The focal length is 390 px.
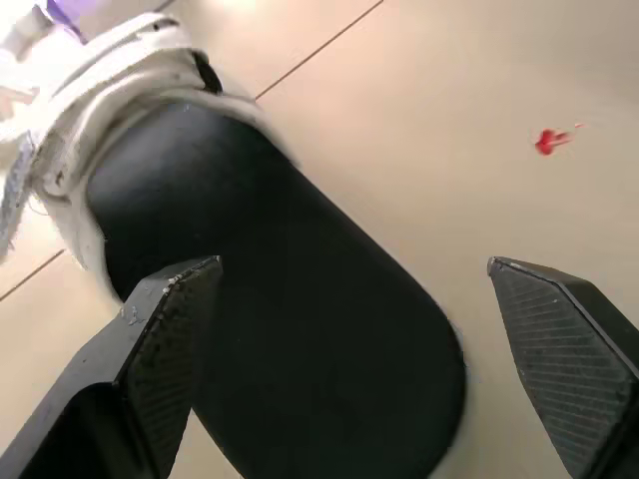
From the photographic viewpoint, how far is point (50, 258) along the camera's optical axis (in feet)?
0.720

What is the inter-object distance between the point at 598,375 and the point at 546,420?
0.022m

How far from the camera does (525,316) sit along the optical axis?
0.084 m

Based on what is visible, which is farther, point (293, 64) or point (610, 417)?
point (293, 64)

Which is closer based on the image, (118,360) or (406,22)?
(118,360)

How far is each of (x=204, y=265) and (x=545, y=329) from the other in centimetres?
7.1

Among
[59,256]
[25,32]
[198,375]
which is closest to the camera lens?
[198,375]

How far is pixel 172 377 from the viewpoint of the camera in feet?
0.228

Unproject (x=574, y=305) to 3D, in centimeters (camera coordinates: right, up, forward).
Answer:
(4.3, -1.1, 6.6)

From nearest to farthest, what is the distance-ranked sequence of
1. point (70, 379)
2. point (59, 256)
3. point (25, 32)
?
point (70, 379) → point (59, 256) → point (25, 32)

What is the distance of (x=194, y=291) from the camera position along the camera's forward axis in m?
0.078

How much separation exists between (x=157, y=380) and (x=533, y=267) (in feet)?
0.254

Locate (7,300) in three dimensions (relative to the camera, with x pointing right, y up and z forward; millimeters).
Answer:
(-174, -34, 216)

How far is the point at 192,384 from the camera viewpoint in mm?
78

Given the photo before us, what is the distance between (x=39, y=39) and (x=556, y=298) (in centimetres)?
38.8

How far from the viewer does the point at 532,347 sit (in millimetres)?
81

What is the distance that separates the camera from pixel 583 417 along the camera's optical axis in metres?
0.065

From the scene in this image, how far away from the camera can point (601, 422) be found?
0.198 feet

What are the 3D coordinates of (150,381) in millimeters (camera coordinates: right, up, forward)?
(-27, -23, 62)

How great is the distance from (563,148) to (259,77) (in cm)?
16.9

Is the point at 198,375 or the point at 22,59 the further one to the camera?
the point at 22,59

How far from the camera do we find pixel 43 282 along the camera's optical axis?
213 millimetres

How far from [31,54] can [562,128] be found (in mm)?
381
